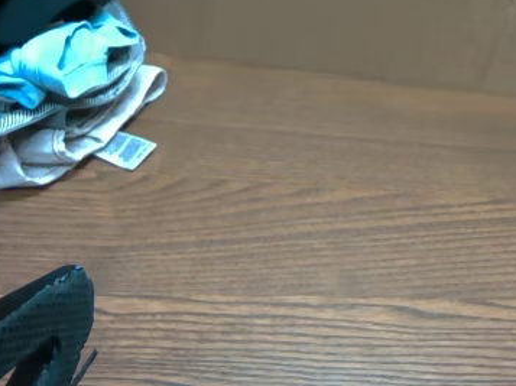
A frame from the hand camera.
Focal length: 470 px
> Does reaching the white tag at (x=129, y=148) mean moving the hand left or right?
left
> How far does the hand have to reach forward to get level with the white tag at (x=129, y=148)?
28.3 cm
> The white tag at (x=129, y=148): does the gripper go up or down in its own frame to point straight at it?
down
